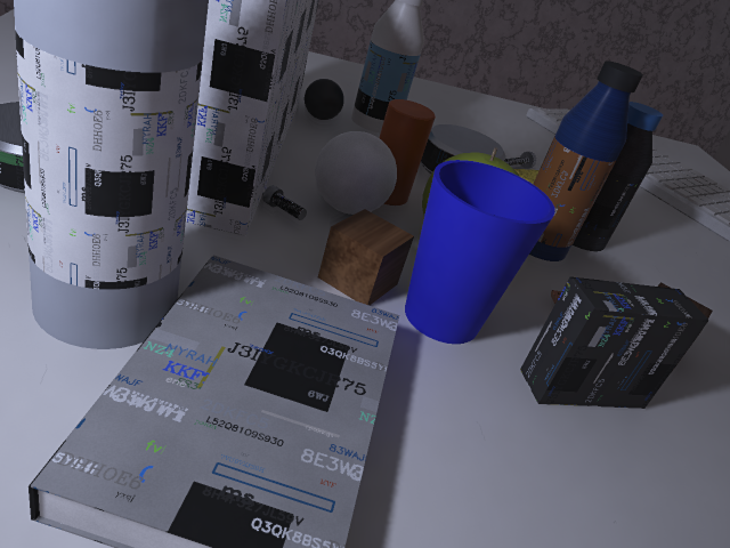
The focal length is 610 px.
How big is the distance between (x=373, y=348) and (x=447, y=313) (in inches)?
2.58

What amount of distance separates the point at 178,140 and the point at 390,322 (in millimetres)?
160

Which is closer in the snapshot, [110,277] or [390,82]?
[110,277]

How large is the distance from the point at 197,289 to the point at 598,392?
24.8 centimetres

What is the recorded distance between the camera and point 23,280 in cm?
35.1

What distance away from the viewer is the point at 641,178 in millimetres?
536

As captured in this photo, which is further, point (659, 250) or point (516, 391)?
point (659, 250)

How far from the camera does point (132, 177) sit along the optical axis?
27.3 centimetres

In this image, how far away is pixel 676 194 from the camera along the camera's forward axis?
723 mm

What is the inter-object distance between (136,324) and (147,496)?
0.11 metres

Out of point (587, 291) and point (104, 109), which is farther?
point (587, 291)

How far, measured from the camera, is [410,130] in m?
0.50

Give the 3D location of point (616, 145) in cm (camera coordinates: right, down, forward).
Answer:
(19.5, -10.0, 47.7)

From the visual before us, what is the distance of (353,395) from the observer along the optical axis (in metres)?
0.31

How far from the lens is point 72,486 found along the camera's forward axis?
9.20 inches

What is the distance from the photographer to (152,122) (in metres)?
0.26

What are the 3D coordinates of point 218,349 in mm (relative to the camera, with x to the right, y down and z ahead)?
(-75, 39, 313)
